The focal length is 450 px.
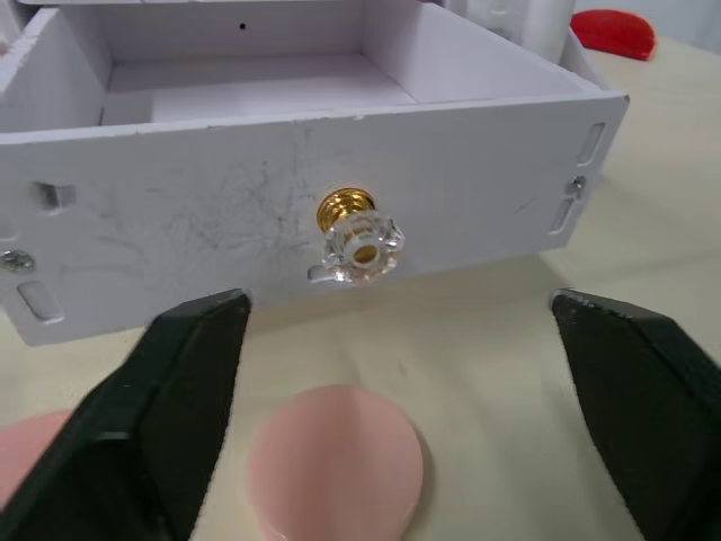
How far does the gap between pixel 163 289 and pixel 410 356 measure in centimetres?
10.9

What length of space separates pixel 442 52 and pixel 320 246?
12.8 centimetres

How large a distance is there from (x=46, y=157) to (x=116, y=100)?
14.9cm

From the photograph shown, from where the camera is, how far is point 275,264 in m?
0.12

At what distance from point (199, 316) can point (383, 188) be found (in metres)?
0.06

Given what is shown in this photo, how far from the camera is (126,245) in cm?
9.7

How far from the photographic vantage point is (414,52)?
22.1 centimetres

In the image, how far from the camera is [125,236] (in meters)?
0.10

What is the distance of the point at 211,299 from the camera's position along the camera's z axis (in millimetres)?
93

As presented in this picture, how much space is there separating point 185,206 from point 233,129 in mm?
20

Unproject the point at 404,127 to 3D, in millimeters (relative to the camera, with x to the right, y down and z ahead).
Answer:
(11, -32, 103)

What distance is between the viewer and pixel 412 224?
0.410 feet

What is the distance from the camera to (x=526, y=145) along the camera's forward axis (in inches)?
4.71

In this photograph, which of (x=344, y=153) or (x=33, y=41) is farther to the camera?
(x=33, y=41)

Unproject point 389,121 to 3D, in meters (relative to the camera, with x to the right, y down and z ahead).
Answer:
(0.007, -0.033, 0.102)

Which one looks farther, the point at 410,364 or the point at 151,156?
the point at 410,364

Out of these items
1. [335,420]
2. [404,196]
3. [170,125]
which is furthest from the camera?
[335,420]

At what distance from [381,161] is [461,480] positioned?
105mm

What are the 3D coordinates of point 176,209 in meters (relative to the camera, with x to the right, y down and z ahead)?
(-0.039, -0.012, 0.095)

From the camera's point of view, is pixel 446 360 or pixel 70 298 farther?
pixel 446 360

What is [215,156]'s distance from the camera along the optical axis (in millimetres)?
91

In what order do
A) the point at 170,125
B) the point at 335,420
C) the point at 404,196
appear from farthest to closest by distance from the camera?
the point at 335,420 → the point at 404,196 → the point at 170,125

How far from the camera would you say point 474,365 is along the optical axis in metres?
0.18
